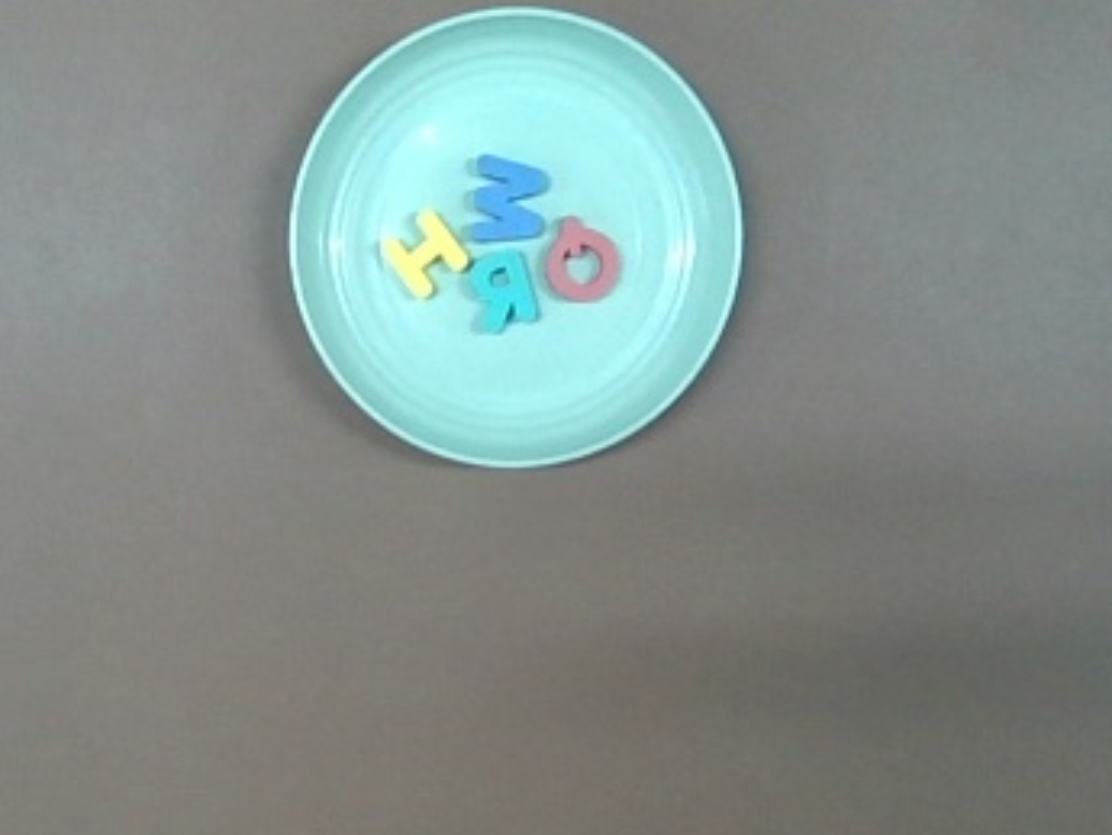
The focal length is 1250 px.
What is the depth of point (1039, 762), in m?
0.608
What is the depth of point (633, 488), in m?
0.593
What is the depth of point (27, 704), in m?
0.614
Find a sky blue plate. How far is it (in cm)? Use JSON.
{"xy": [562, 95], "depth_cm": 56.0}
